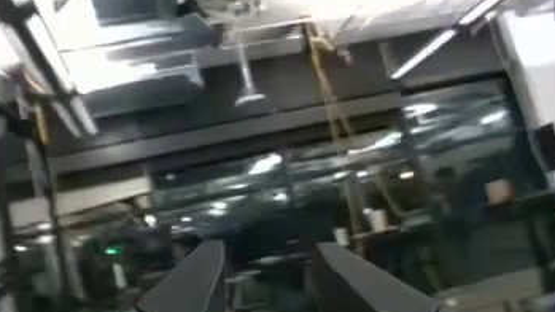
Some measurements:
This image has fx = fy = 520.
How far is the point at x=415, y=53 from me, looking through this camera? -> 5428 millimeters, roughly.
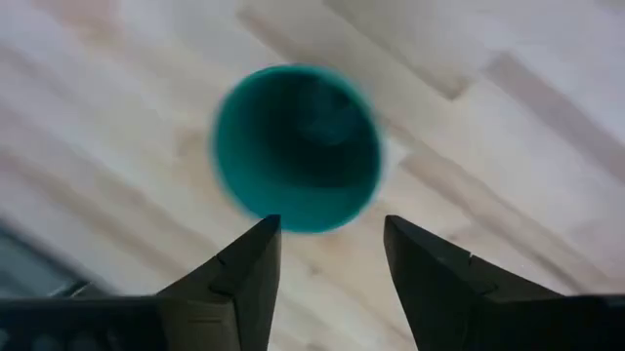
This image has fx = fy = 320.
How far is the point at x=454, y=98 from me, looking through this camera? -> 213 millimeters, roughly.
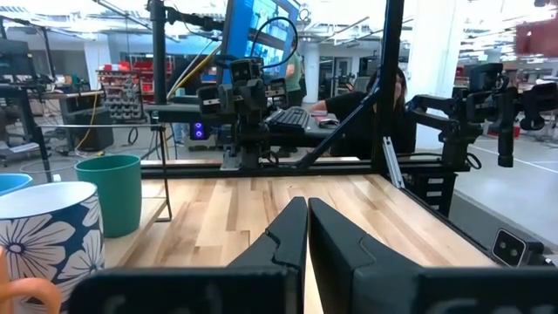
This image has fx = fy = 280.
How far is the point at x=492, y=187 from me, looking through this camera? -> 2748 millimeters, roughly.
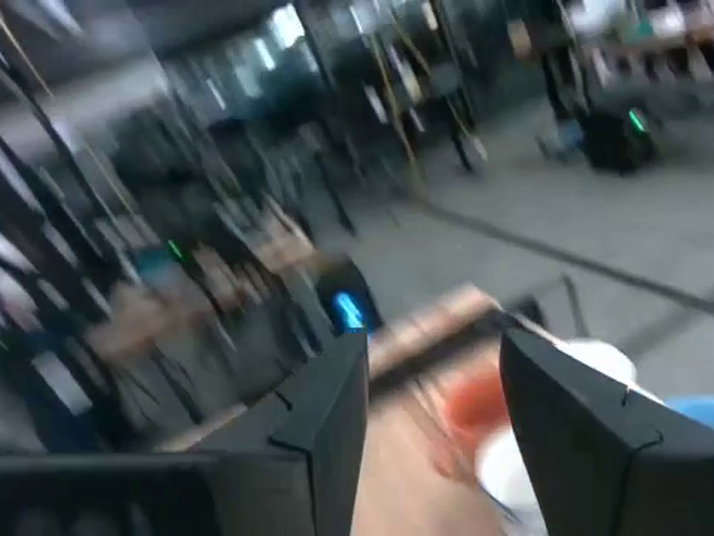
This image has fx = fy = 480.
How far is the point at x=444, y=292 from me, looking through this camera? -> 2881 millimeters, roughly.
